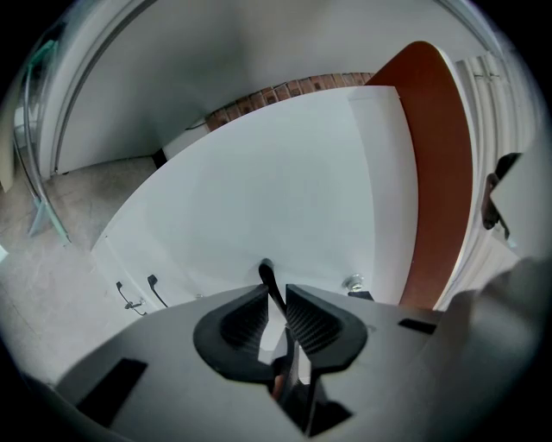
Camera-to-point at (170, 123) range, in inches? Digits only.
13.7
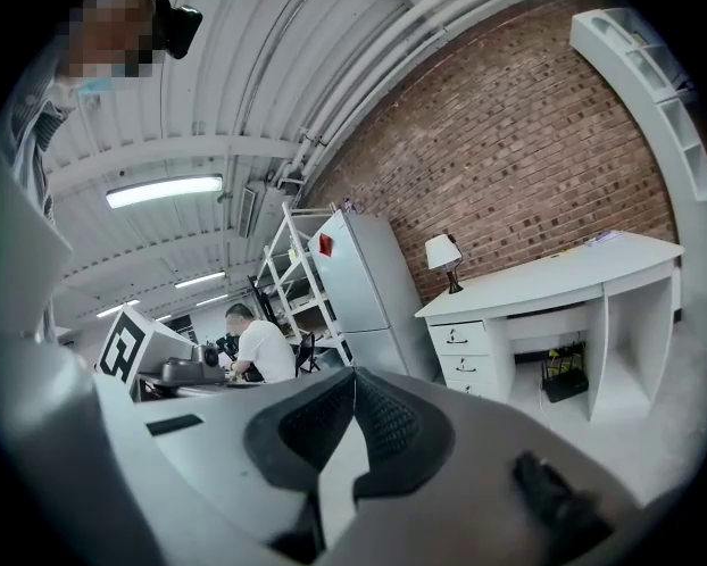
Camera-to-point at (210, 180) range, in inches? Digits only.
51.1
